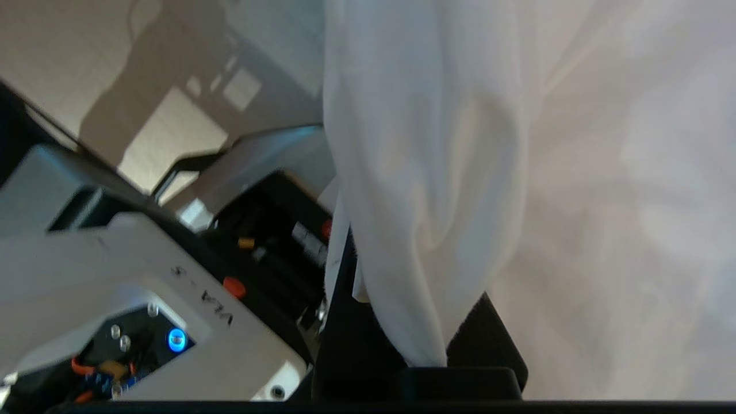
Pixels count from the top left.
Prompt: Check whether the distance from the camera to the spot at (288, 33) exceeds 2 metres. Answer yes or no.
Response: No

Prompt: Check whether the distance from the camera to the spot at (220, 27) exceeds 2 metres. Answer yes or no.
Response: No

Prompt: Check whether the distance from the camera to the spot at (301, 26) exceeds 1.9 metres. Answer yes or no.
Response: No

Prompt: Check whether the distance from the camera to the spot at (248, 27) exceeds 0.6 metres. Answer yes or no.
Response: Yes

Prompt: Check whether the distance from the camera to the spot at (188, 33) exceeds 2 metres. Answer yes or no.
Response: No

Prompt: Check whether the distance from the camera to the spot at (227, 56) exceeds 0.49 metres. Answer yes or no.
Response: Yes

